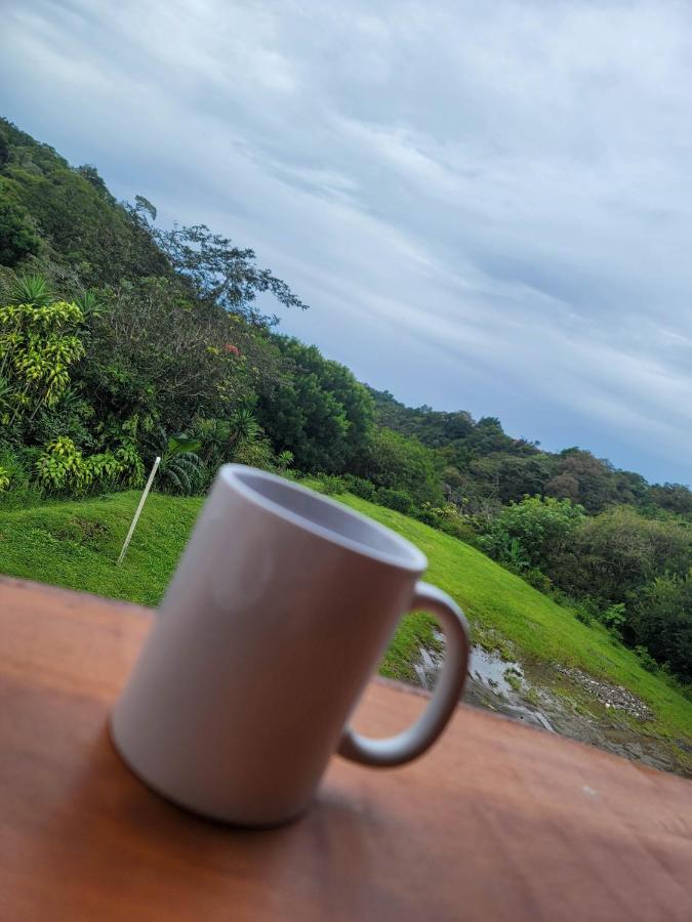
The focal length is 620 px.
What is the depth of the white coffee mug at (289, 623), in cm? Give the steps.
Edge pixels: (366, 516), (230, 825)
Physical size ≈ 10.1 cm
Size in the image = √((366 - 230)² + (825 - 516)²) = 338 px
Depth = focal length · physical size / size in the image = 620 · 10.1 / 338 = 18.5 cm
